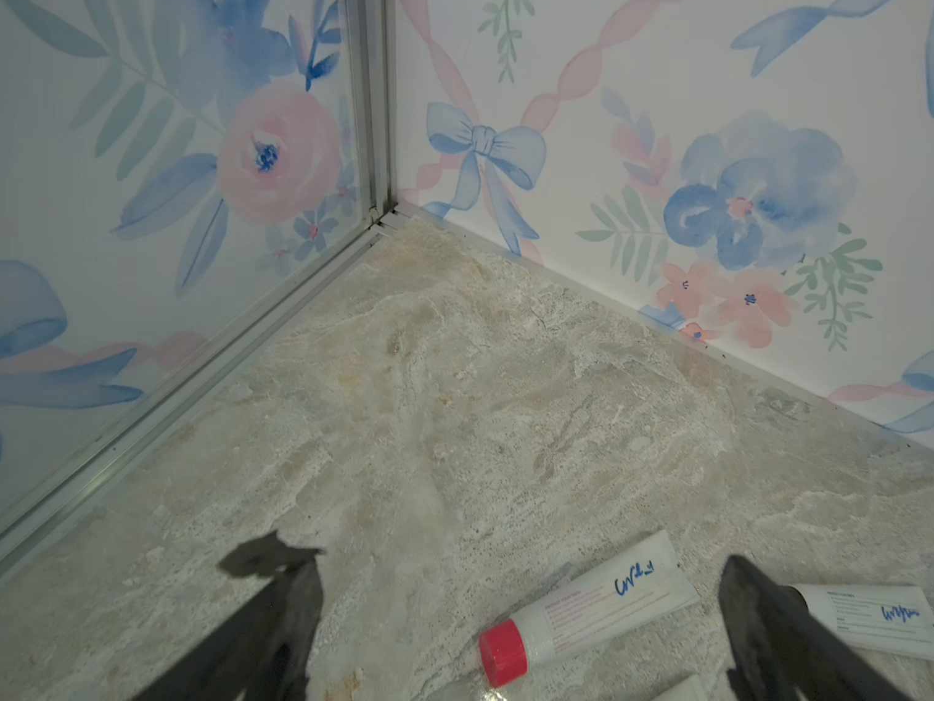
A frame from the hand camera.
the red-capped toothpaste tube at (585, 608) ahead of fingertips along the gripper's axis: 3.8 in
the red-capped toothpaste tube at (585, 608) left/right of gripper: Right
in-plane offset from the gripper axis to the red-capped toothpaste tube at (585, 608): Right: 1.5 in, down: 6.8 in
